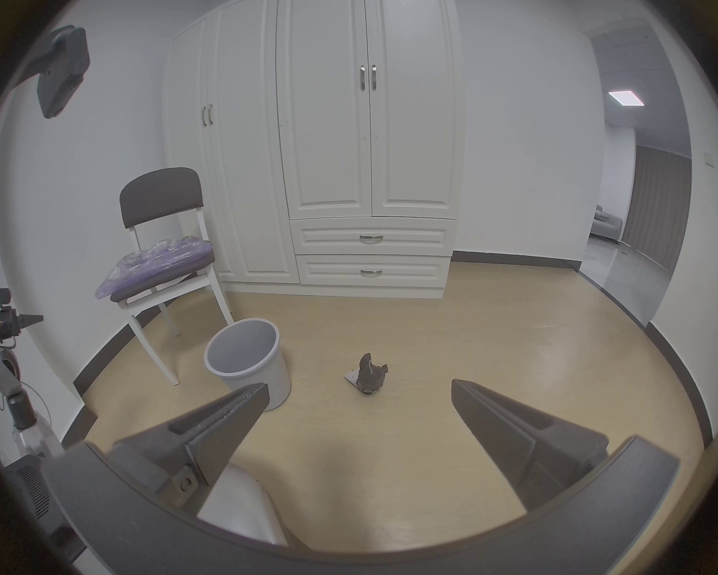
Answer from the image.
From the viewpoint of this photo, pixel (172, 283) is 50.6 cm away.
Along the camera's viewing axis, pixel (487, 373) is 64.3 cm out.
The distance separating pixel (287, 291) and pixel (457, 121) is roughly 120.4 cm.
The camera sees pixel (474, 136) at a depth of 104.1 cm.
